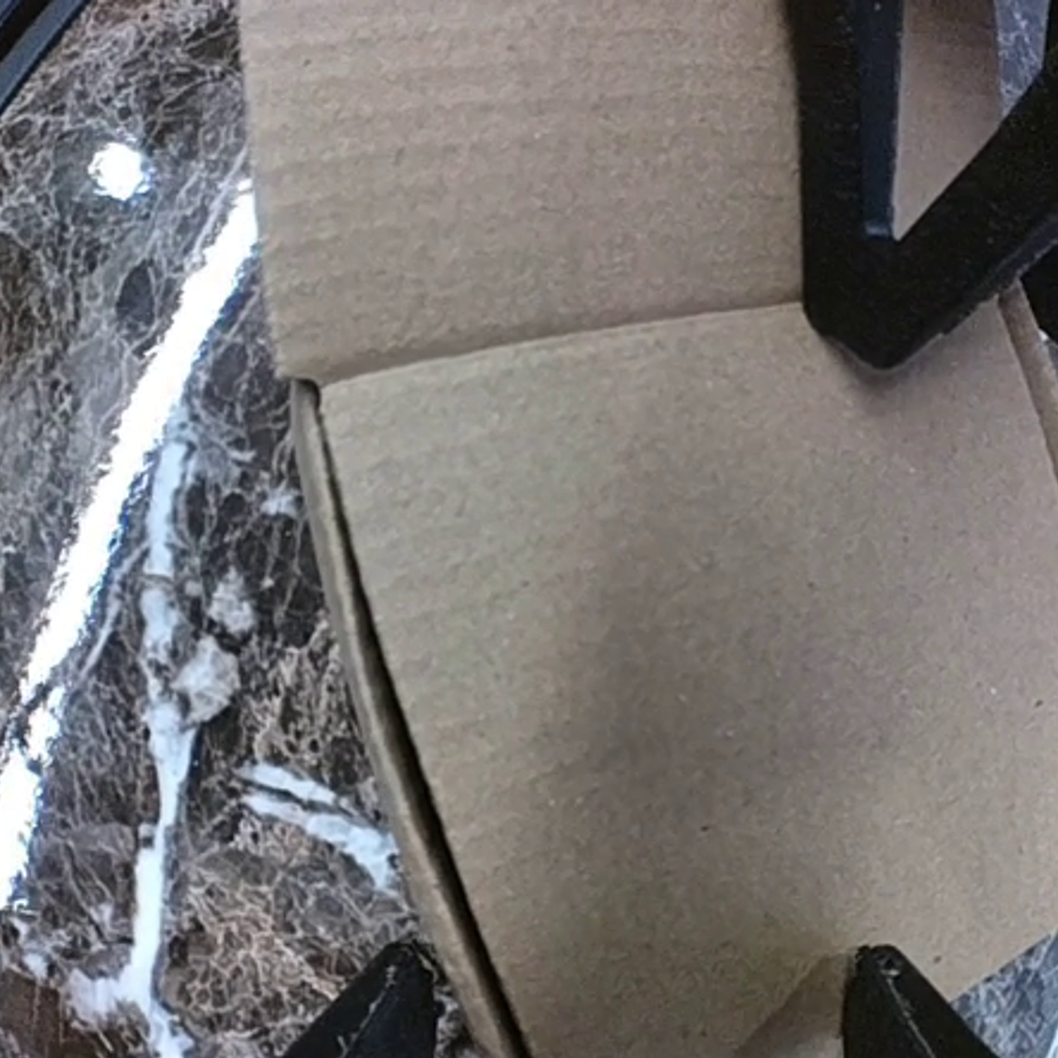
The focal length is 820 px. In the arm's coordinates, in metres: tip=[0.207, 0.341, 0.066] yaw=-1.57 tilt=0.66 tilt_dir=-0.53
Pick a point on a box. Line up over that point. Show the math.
Box: pixel (735, 654)
Where the gripper would land: (643, 988)
Offset right in the image ~ 0.006 m
Offset up in the image ~ 0.043 m
Image right, in the arm's axes = (cos(yaw), sin(yaw)) = (cos(-1.57), sin(-1.57)) = (0.001, -1.000)
Image up, in the arm's axes = (-sin(yaw), cos(yaw)) = (1.000, 0.001)
Move = offset right * image right + offset up * image up = 0.006 * (0.001, -1.000) + 0.043 * (1.000, 0.001) = (0.043, -0.006) m
Target = tip + move = (0.207, 0.341) + (0.043, -0.006) = (0.250, 0.335) m
Distance to move = sqrt(0.043**2 + (-0.006)**2) = 0.043 m
Lined up before moving (within 0.02 m)? 0.043 >= 0.02, so no
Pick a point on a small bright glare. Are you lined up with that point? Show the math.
Small bright glare: pixel (120, 172)
Where the gripper would land: (643, 988)
Offset right in the image ~ -0.091 m
Offset up in the image ~ 0.136 m
Image right, in the arm's axes = (cos(yaw), sin(yaw)) = (cos(-1.57), sin(-1.57)) = (0.001, -1.000)
Image up, in the arm's axes = (-sin(yaw), cos(yaw)) = (1.000, 0.001)
Move = offset right * image right + offset up * image up = -0.091 * (0.001, -1.000) + 0.136 * (1.000, 0.001) = (0.136, 0.091) m
Target = tip + move = (0.207, 0.341) + (0.136, 0.091) = (0.343, 0.432) m
Distance to move = sqrt(0.136**2 + 0.091**2) = 0.164 m
Lined up (within 0.02 m)? 0.164 >= 0.02, so no
